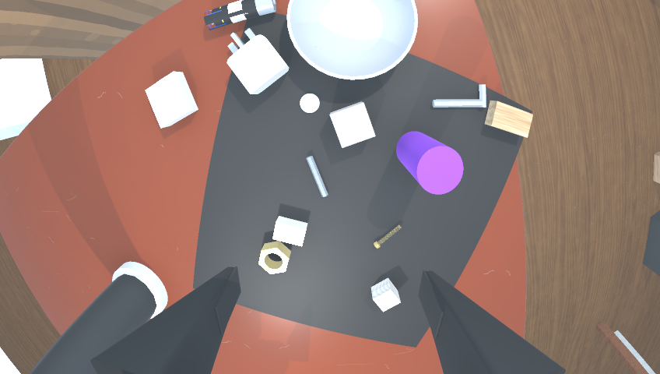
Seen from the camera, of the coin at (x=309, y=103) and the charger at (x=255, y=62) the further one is the coin.
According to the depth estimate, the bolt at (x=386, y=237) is 32.9 cm from the camera.
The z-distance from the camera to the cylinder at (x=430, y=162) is 22.0 cm.
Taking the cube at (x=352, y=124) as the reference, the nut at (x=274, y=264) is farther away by 7.4 cm.
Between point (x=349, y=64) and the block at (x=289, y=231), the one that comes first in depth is point (x=349, y=64).
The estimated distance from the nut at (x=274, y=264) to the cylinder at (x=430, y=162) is 21.4 cm.
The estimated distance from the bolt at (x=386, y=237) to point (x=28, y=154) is 55.9 cm.
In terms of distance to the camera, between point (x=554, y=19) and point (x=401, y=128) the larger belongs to point (x=554, y=19).
